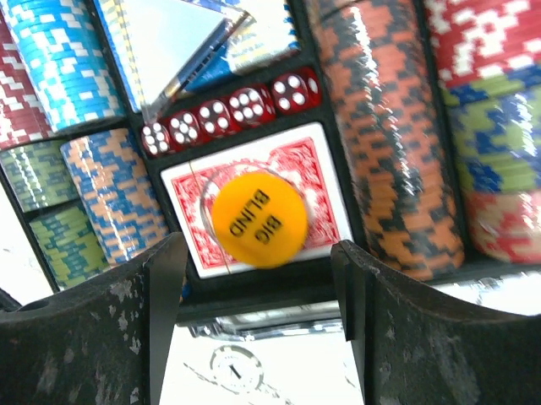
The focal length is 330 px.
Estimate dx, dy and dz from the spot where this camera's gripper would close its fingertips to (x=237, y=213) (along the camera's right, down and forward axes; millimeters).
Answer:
(-12, -15, 15)

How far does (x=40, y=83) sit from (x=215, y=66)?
0.086 meters

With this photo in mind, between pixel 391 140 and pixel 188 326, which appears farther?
pixel 188 326

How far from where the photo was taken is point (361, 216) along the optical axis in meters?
0.153

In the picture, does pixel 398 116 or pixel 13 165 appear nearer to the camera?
pixel 398 116

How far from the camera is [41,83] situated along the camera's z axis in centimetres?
15.7

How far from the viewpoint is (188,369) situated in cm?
24.9

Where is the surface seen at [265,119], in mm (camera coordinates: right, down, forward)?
(-4, -41, 160)

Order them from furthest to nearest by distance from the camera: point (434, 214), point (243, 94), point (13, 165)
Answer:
point (13, 165) > point (243, 94) > point (434, 214)

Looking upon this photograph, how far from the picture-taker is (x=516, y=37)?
0.109m

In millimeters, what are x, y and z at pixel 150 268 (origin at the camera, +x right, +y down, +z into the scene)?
(-40, 21, 108)

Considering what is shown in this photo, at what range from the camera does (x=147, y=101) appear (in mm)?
161

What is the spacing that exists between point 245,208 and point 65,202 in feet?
0.371

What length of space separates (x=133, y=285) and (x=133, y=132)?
0.108m

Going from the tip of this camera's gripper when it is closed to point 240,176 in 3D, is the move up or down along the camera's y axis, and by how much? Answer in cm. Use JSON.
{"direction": "up", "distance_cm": 3.3}

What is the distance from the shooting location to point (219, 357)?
236 mm

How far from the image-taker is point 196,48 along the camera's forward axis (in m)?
0.150

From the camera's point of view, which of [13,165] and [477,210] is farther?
[13,165]

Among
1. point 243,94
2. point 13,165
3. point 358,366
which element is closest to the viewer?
point 358,366

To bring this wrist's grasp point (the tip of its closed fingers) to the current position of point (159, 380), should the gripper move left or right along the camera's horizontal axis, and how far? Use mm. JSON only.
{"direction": "left", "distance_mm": 34}

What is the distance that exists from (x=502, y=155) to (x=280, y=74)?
0.097 metres

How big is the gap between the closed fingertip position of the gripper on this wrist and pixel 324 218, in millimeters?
37

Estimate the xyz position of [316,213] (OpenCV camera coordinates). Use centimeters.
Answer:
(2.1, 0.4, 16.5)

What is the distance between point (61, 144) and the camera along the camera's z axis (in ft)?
0.601

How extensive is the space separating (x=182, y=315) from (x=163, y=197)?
0.068 metres

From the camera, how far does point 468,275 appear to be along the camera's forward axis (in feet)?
0.455

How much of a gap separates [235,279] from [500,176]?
0.441 feet
